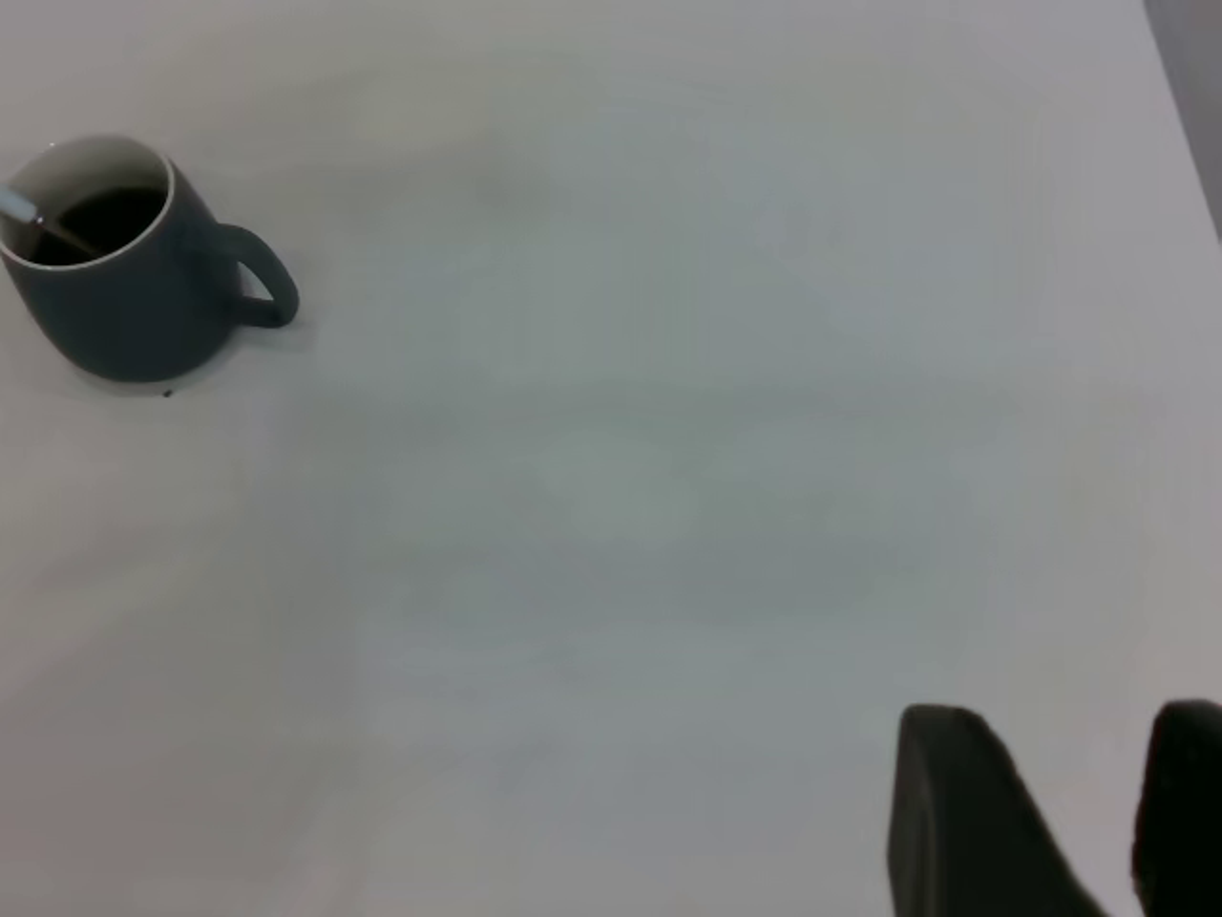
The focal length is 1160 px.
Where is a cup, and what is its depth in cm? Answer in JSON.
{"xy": [125, 297], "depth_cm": 51.6}
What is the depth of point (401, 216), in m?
0.61
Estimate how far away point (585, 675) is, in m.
0.49
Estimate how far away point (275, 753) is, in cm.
47.2
